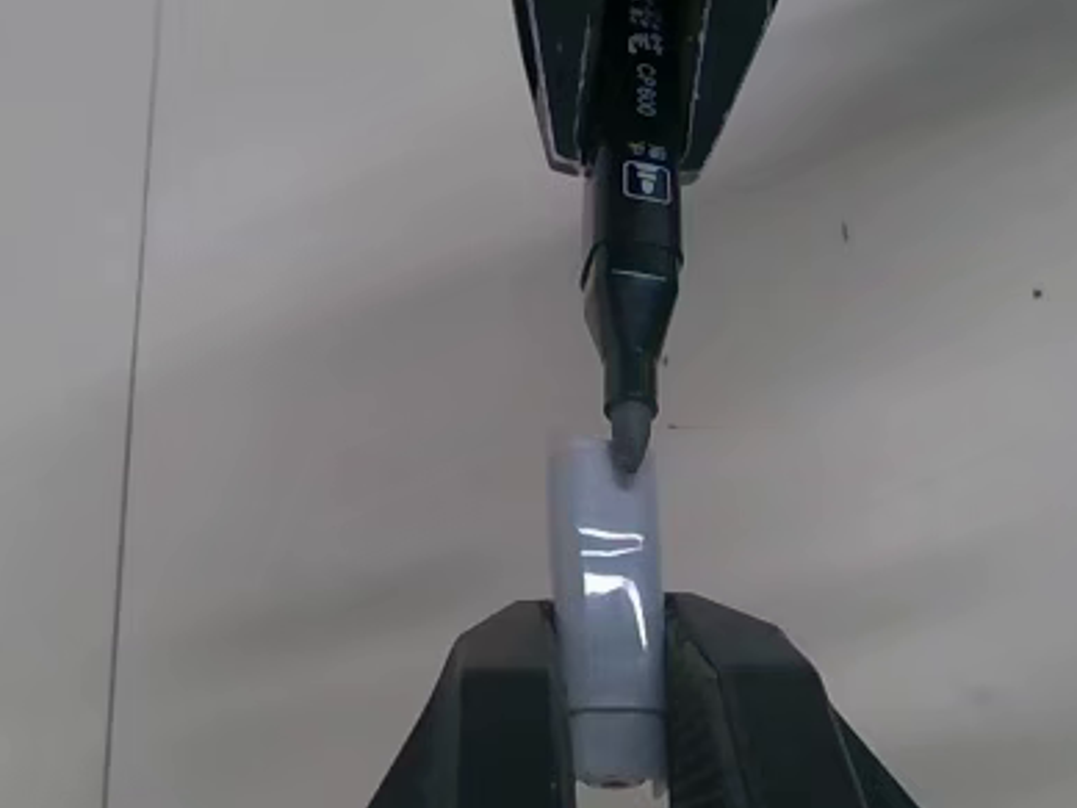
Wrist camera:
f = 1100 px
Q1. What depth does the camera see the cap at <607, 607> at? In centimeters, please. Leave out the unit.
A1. 9.4

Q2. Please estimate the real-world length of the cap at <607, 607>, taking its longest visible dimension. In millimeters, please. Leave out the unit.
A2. 31

